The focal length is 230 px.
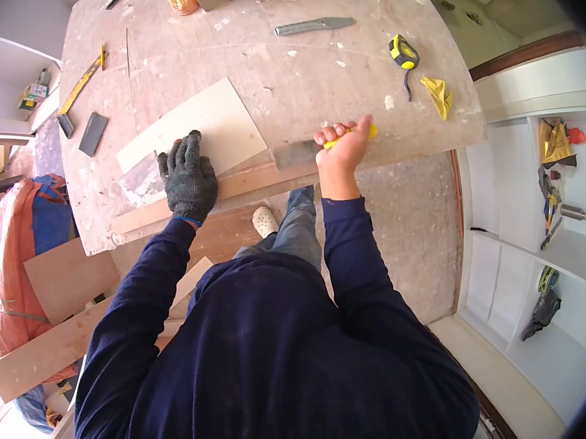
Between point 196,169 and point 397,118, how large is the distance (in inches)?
17.34

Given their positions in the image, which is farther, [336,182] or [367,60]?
[367,60]

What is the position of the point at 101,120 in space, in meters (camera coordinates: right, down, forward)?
(-0.477, -0.255, 0.399)

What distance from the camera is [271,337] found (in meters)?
0.228

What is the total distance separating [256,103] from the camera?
1.415ft

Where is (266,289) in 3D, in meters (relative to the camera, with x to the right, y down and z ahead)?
(-0.037, 0.100, 0.321)

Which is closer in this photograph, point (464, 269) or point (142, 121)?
point (142, 121)

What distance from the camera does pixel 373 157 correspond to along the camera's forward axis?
464 millimetres

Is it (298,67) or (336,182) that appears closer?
(336,182)

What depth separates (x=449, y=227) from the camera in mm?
1370

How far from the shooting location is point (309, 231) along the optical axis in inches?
28.29

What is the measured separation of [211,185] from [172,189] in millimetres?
75

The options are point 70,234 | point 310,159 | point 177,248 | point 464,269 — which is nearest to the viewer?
point 177,248

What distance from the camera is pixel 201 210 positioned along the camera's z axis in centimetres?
39.8

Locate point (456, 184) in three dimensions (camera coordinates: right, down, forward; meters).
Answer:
(1.146, -0.240, 1.319)

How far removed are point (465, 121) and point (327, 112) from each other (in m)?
0.403

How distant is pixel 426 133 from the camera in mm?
466

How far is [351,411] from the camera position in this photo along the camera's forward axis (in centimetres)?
13.7

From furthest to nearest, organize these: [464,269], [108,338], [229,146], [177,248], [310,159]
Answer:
[464,269] → [229,146] → [310,159] → [177,248] → [108,338]

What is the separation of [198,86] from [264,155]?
218 millimetres

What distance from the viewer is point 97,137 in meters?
0.404

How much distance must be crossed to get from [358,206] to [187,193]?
29.3cm

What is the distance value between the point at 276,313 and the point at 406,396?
0.182 meters
